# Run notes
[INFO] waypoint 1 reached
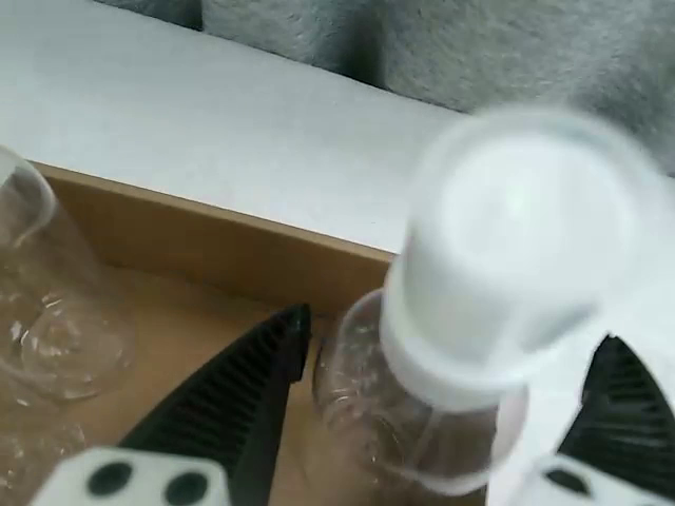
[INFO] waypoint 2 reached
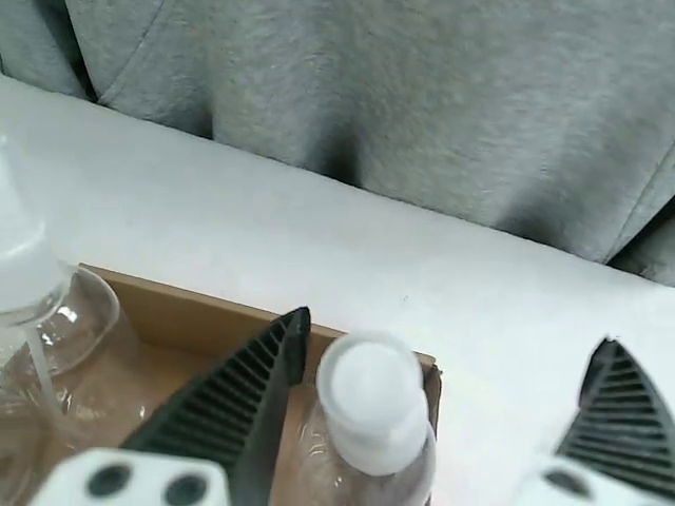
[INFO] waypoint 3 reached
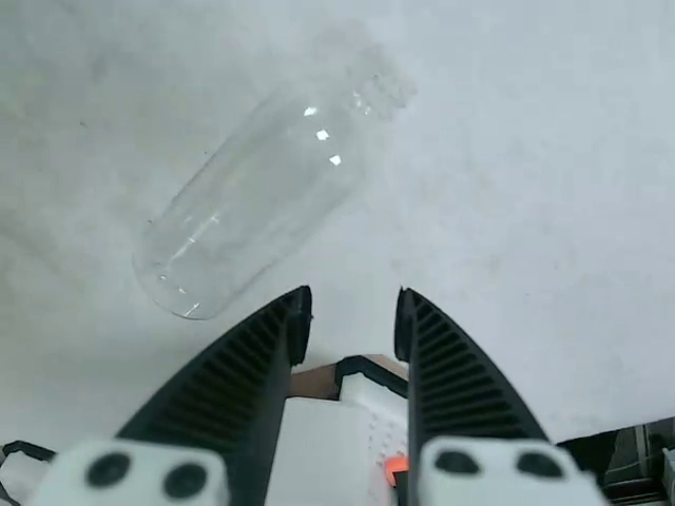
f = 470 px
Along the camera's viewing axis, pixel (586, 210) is 181 mm out.
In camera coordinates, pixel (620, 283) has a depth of 199 mm.
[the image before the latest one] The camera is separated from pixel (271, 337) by 116 mm.
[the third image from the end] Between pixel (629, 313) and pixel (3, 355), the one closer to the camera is pixel (3, 355).
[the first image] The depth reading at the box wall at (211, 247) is 175 mm.
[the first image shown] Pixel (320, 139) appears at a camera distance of 252 mm.
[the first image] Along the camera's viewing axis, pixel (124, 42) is 257 mm out.
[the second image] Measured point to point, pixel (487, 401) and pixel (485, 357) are 26 mm apart.
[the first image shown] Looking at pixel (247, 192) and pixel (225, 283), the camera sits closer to pixel (225, 283).
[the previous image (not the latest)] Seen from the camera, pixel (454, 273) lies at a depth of 309 mm.
